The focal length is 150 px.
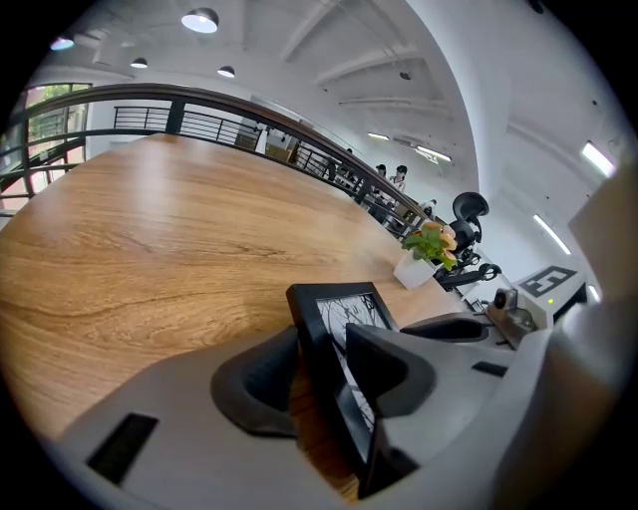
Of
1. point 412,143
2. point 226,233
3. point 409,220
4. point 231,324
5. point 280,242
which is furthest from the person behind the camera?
point 412,143

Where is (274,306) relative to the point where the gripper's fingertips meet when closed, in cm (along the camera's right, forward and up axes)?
(-4.7, 1.4, 0.8)

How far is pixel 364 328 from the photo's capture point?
88mm

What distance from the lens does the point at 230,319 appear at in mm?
96

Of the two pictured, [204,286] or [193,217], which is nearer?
[204,286]

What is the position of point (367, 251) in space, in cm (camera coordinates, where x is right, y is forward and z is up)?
(10.6, 32.4, 0.5)

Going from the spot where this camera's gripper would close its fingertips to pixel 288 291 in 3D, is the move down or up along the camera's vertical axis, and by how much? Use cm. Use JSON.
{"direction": "up", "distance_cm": 2.5}

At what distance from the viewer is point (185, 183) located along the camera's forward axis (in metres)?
0.186

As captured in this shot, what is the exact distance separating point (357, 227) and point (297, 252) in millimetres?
277

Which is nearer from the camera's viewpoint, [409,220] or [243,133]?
[409,220]

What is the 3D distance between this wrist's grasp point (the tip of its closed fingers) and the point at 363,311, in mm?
33

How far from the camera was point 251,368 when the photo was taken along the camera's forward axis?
50 millimetres

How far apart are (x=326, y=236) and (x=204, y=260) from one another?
20.3 cm

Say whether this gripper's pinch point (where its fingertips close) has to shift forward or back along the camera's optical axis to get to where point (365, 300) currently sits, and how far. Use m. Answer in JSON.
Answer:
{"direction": "forward", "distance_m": 0.021}

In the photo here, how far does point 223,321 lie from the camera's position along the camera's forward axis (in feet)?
0.304

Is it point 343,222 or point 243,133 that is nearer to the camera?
point 343,222

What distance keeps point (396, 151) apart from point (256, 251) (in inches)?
253.35

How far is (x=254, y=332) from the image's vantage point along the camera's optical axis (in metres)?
0.099

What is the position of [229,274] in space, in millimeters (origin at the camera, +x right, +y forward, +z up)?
(-81, 124, -19)

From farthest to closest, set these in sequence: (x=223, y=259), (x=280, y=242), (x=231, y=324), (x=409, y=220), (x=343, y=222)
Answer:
(x=409, y=220)
(x=343, y=222)
(x=280, y=242)
(x=223, y=259)
(x=231, y=324)

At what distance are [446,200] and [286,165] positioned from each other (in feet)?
17.597

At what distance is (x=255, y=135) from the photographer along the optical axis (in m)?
4.199

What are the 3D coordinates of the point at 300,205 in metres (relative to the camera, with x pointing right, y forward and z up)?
(-0.044, 0.338, 0.112)

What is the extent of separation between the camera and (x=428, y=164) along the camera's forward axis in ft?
12.890

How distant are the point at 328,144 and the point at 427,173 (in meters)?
5.256

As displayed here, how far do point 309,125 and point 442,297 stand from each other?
651.2 centimetres

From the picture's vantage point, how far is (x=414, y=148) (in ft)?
12.487
